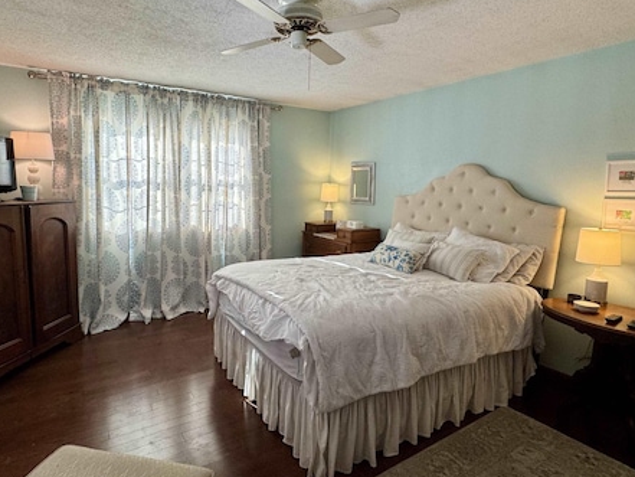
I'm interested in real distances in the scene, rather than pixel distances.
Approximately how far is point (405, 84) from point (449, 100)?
446mm

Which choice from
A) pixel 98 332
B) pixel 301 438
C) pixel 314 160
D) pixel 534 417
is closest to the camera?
pixel 301 438

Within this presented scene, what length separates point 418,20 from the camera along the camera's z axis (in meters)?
2.18

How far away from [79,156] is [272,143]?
2.13 meters

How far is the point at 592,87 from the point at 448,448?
8.51 ft

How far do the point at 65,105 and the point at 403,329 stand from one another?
3.39 meters

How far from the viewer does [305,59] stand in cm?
280

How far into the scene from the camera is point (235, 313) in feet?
8.10

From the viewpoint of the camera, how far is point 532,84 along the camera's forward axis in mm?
3009

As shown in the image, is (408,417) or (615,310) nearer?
(408,417)

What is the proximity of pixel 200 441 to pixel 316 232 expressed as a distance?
2.95m

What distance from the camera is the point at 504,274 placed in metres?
2.84

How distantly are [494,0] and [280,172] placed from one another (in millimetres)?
2996

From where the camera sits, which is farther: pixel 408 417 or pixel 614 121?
pixel 614 121

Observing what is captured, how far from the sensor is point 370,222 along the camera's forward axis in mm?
4533

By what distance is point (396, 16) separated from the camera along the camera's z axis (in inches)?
64.8

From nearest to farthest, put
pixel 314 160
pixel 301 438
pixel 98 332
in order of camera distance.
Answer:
pixel 301 438 < pixel 98 332 < pixel 314 160

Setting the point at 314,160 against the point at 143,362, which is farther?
the point at 314,160

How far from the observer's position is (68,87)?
3.04m

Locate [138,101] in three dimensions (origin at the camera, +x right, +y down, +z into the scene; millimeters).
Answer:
(-1799, -1372, 3398)

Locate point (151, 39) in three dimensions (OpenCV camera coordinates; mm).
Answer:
(-1142, -1362, 2313)

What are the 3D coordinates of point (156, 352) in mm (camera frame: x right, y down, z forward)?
(-1386, 956, 3010)

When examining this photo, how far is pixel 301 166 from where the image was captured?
475 cm
